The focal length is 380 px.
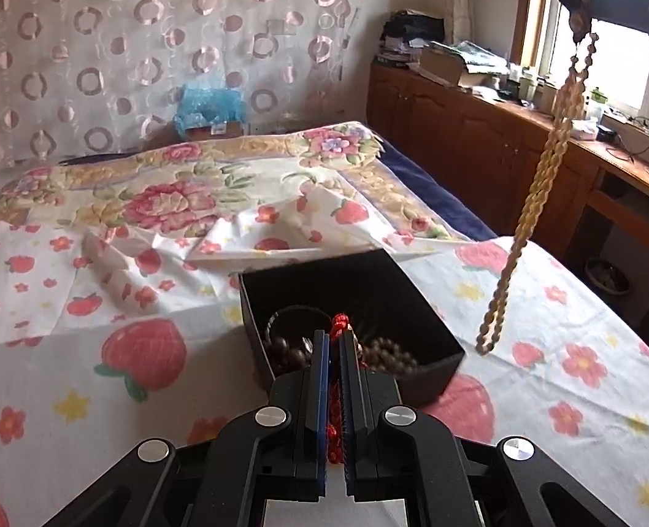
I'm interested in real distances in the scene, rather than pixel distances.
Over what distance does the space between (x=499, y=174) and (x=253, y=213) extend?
1.072 m

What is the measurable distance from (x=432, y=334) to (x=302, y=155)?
112.1 cm

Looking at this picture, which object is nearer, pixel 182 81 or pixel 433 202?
pixel 433 202

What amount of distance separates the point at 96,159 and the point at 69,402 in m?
1.242

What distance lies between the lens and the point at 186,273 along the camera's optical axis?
2.488 ft

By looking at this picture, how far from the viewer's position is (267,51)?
177.3 centimetres

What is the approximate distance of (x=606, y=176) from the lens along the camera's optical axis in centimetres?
101.3

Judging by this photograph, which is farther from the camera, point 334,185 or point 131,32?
point 131,32

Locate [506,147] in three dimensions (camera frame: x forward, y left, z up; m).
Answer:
(1.379, -0.753, 0.474)

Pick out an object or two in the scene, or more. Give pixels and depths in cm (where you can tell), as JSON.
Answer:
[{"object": "black box", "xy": [436, 322], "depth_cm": 26.4}, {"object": "strawberry-print sheet", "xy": [138, 353], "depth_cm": 28.1}, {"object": "red bead string", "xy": [335, 435]}, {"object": "floral quilt", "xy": [188, 193], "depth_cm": 104.9}]

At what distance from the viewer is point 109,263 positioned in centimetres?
73.3

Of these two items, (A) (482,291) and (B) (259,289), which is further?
(A) (482,291)

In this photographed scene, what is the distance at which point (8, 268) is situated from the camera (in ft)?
2.093

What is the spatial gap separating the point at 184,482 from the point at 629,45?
6.677ft

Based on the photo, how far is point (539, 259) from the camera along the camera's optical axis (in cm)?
42.9

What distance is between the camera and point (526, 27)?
144.0 cm

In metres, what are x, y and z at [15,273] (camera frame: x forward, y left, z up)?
(0.635, 0.693, -0.031)

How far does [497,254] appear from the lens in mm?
429
